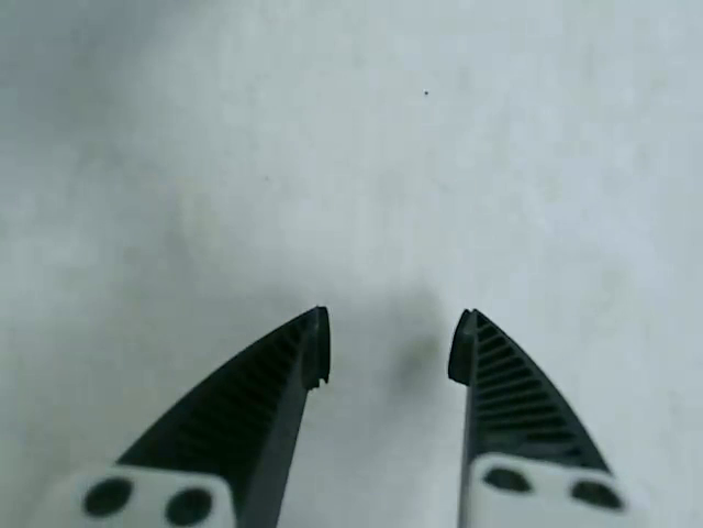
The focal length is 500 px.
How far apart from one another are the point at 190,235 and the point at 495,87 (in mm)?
103

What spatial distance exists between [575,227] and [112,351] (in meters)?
0.142

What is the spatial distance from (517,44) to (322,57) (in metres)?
0.059

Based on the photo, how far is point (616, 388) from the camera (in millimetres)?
138

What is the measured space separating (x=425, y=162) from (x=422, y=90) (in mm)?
22

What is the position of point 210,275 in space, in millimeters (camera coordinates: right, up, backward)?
(-41, -6, -153)

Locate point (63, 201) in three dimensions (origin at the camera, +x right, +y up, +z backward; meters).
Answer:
(-0.090, 0.017, -0.159)

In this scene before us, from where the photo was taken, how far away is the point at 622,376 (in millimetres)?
138

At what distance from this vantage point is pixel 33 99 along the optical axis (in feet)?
0.535

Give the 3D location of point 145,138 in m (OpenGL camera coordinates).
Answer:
(-0.063, 0.037, -0.159)

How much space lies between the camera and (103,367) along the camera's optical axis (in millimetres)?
153

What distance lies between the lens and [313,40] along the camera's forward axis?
0.515 feet

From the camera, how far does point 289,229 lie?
0.497 ft

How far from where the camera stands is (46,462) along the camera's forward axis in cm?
15.2

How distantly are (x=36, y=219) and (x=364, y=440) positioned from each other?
0.123 metres

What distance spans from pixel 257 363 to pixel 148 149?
87 millimetres

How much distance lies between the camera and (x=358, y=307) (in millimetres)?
147

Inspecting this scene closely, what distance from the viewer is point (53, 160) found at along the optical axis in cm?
16.1
